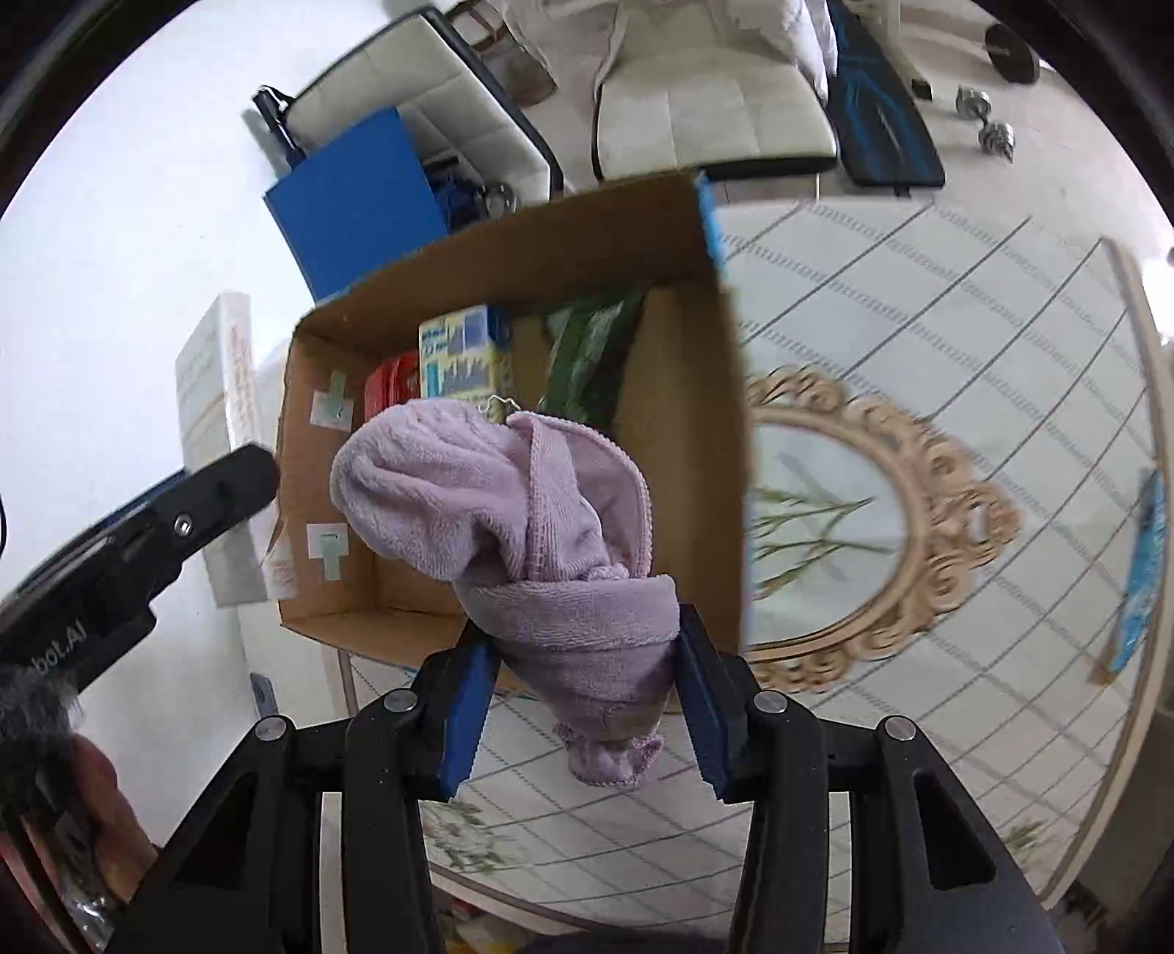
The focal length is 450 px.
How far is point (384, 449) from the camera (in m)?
0.098
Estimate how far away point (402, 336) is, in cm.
35.1
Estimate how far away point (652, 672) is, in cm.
10.3
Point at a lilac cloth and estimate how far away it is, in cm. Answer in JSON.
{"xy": [532, 511], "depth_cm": 10.1}
